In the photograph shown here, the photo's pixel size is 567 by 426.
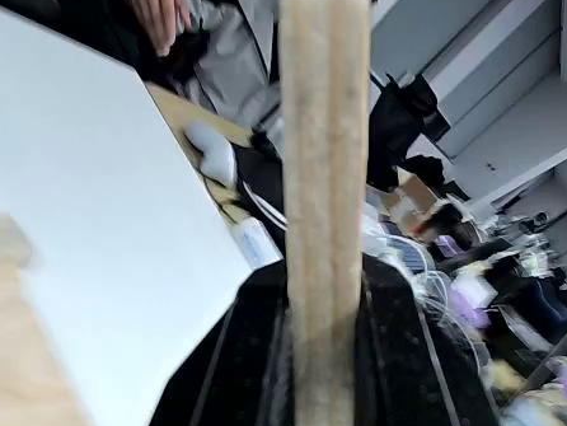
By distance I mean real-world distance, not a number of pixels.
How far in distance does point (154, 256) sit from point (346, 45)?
354 mm

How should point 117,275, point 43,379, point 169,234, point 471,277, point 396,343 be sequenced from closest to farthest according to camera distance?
1. point 396,343
2. point 43,379
3. point 117,275
4. point 169,234
5. point 471,277

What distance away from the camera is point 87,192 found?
0.388 m

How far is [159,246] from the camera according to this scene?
1.314 ft

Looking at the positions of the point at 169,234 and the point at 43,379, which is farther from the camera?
the point at 169,234

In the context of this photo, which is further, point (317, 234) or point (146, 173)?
point (146, 173)

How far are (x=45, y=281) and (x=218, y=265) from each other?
0.174 m

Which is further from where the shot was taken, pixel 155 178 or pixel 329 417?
pixel 155 178

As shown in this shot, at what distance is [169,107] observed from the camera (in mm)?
661

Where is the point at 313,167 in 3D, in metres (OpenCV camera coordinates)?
(0.005, -0.008, 0.068)

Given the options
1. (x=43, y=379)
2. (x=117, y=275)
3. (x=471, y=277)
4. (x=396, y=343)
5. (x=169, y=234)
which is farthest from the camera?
(x=471, y=277)

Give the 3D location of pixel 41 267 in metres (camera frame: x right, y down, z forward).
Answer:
(-0.175, 0.041, 0.300)

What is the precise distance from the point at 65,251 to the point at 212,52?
0.715 meters

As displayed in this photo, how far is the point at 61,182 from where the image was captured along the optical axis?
0.377 metres

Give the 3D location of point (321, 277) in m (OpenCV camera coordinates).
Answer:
(0.007, 0.012, 0.070)

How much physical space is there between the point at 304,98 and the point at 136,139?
0.491 metres

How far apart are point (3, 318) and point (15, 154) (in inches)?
7.32

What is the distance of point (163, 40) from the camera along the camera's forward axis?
2.318ft

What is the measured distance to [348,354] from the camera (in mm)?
74

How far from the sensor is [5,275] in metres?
0.256

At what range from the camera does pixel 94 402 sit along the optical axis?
253mm

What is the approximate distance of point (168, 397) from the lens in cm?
6.1

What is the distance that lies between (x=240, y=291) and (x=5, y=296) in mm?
230
